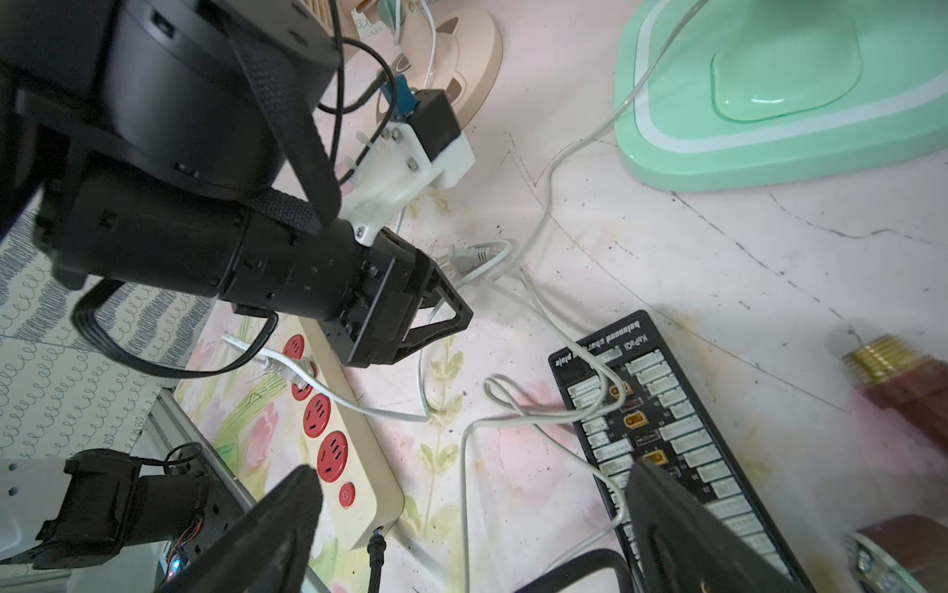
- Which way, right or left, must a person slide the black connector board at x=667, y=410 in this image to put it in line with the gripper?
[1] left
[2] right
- 1
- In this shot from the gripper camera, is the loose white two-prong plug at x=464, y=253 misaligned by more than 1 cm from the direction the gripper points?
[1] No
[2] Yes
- 2
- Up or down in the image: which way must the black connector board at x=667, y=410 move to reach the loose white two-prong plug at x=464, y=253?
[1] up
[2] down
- 1
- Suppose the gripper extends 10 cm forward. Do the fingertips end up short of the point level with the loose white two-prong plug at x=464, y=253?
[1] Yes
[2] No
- 1
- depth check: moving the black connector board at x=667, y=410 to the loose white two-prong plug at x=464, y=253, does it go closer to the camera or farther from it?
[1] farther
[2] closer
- 1
